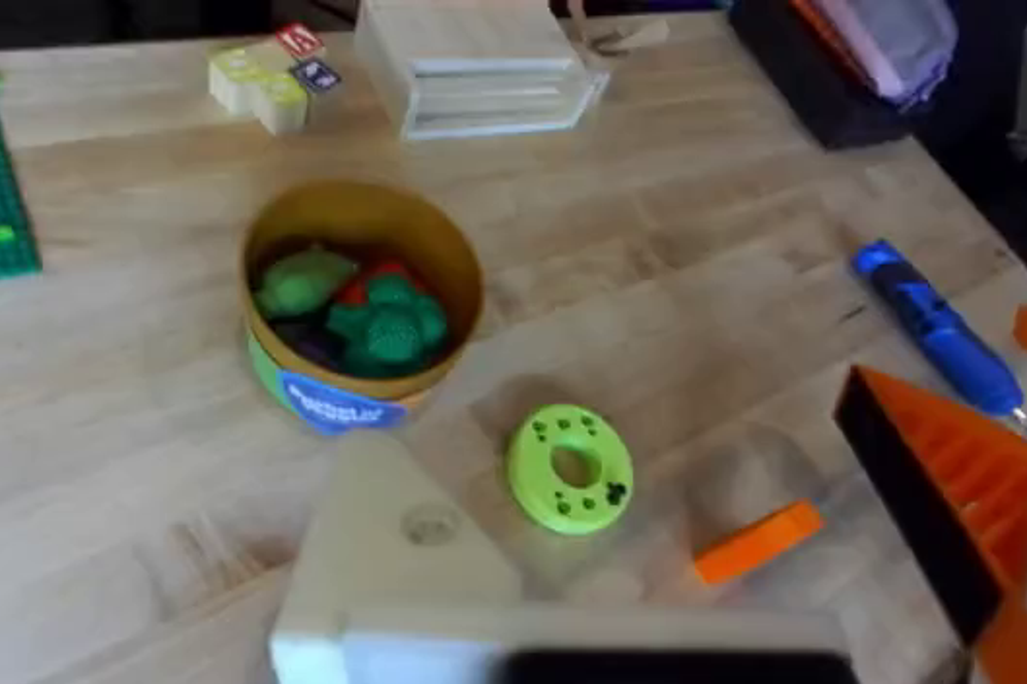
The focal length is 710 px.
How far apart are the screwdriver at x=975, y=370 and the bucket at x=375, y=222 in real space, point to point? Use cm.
About 58.0 cm apart.
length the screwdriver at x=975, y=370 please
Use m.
My estimate is 0.241 m.
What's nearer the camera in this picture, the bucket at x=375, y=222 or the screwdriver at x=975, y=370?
That would be the bucket.
